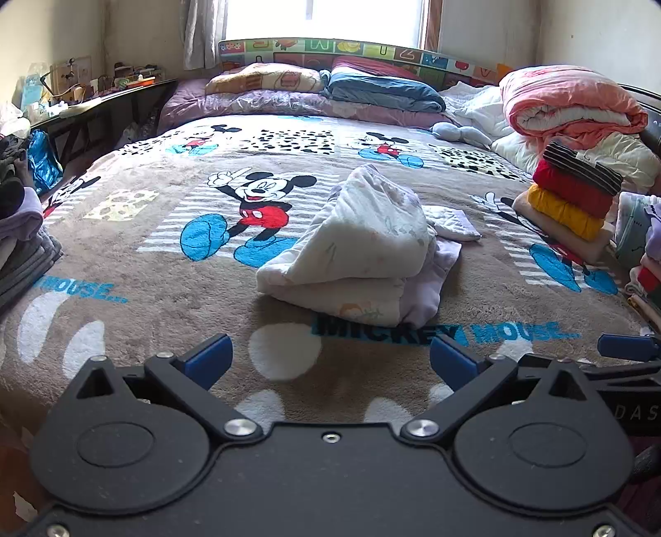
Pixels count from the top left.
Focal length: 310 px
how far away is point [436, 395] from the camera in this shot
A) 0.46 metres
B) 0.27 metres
B
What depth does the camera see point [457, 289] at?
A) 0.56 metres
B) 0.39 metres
B
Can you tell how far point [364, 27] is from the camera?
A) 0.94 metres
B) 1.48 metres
B
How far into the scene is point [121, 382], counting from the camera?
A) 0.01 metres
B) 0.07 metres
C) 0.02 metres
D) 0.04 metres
B
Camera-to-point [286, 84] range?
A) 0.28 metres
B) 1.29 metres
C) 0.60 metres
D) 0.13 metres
B
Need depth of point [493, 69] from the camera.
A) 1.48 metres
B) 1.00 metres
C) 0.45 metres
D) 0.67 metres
A
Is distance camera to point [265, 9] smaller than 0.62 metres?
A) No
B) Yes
A
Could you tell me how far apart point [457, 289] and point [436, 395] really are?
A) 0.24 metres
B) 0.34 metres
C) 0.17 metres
C
